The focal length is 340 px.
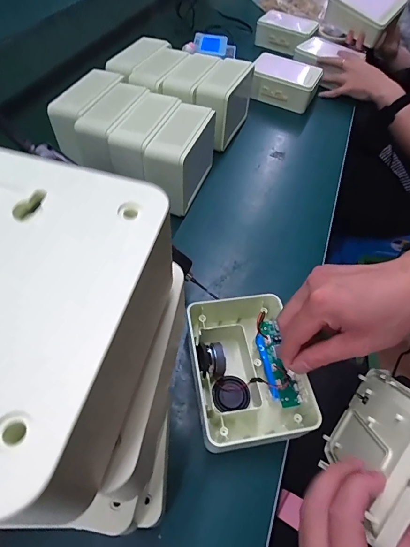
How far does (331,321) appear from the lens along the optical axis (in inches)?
10.47

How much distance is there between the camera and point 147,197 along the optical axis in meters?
0.118

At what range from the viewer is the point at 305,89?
0.652m

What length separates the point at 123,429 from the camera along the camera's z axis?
12.4 centimetres

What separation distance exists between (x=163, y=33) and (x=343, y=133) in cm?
115.0

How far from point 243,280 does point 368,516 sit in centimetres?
27.2

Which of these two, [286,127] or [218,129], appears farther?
[286,127]

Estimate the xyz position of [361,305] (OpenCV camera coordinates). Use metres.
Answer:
(0.120, 0.024, 0.257)

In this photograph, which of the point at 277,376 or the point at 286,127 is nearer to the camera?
the point at 277,376

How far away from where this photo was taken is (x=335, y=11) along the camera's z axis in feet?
2.470

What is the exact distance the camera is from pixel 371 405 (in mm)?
299

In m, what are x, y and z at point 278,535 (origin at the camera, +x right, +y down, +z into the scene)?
(0.084, 0.300, 0.383)

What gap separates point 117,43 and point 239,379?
1.629 metres

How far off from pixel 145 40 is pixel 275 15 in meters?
0.444

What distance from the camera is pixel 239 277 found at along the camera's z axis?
44.4 centimetres

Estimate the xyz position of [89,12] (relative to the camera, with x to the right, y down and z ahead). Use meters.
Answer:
(-0.476, -1.078, 1.384)

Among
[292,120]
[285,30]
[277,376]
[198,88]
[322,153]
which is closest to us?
[277,376]

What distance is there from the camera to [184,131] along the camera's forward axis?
45.1 centimetres

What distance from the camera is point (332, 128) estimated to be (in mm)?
670

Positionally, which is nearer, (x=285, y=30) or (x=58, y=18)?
(x=285, y=30)

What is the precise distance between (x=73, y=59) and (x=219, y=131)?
1.362 m

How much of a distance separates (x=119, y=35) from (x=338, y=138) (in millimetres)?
1286

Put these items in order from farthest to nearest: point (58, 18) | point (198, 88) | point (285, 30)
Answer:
point (58, 18) → point (285, 30) → point (198, 88)
